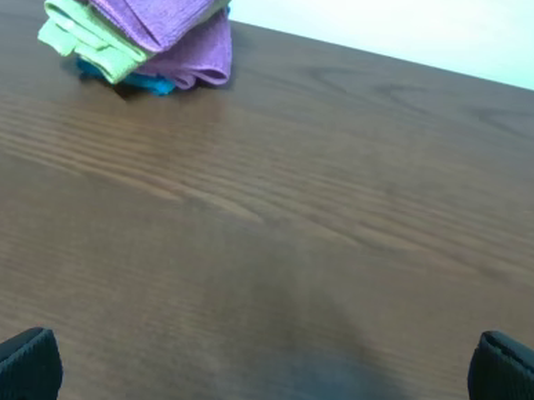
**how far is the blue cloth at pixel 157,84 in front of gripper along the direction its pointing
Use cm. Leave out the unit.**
35.6

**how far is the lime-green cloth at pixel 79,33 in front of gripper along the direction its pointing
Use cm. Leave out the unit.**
32.3

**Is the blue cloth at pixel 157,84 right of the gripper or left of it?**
left

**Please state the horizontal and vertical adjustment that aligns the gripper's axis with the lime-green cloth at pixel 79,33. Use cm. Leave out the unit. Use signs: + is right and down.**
-15.3, -3.0

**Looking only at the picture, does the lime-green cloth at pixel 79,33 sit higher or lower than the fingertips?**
higher

